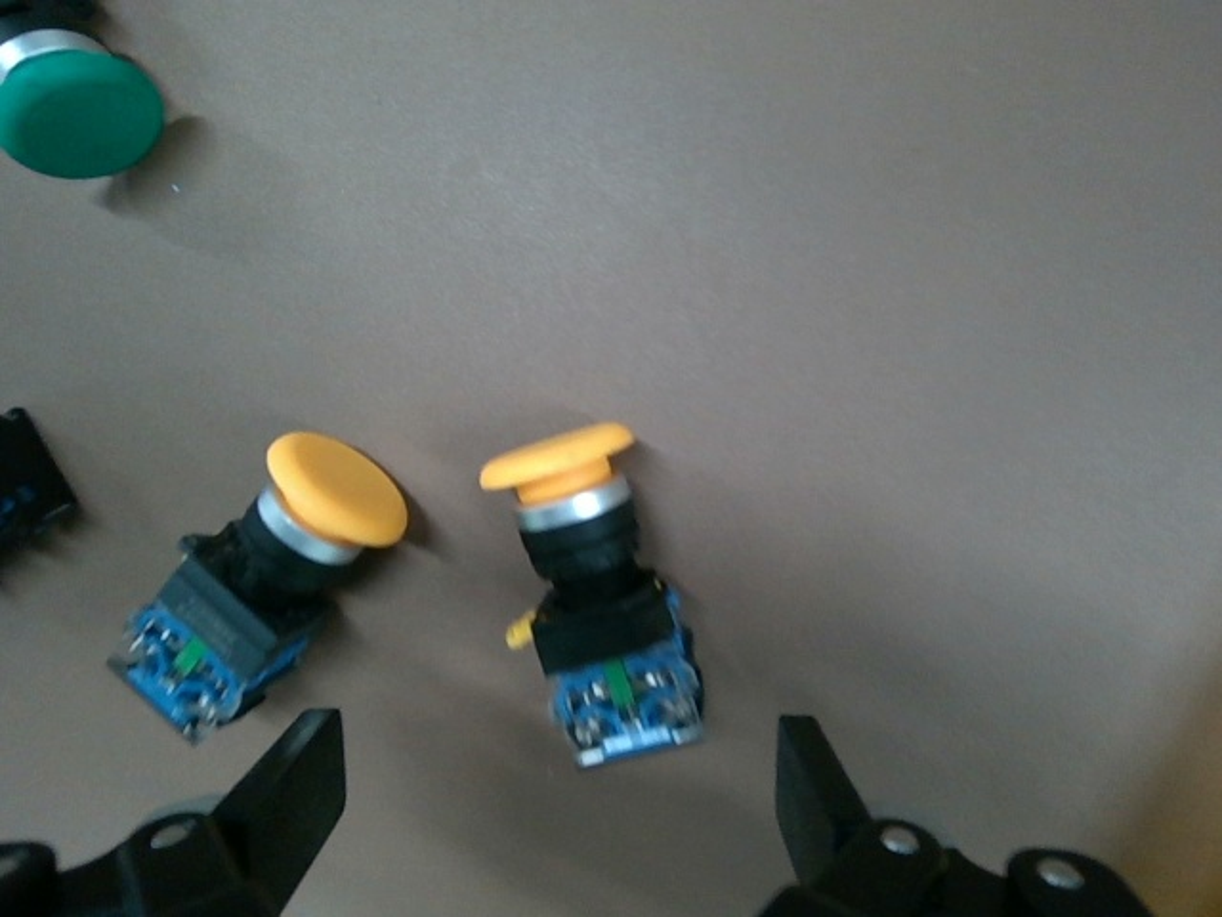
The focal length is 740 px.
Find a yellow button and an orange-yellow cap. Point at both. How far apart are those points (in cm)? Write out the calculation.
Yellow button: pixel (337, 495), depth ≈ 17.5 cm
Orange-yellow cap: pixel (562, 467), depth ≈ 17.0 cm
Difference in the image plane ≈ 5.4 cm
Depth difference = 17.5 − 17.0 = 0.5 cm
Straight-line distance = √(difference in the image plane² + depth difference²) = √(5.4² + 0.5²) = 5.4 cm
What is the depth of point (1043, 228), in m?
0.183
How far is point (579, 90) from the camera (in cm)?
19.0
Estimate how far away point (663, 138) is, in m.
0.190
